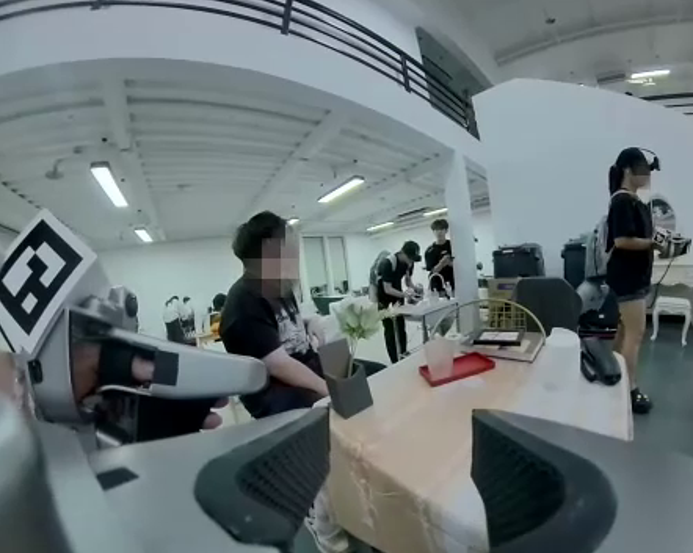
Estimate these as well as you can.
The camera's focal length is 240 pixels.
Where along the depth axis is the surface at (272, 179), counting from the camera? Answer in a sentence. The camera's distance to the surface at (272, 179) comes out to 342.2 centimeters.
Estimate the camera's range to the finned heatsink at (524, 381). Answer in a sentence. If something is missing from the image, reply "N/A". N/A
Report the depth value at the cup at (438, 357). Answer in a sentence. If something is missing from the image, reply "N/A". Seen from the camera, the cup at (438, 357) lies at a depth of 53.5 centimeters.
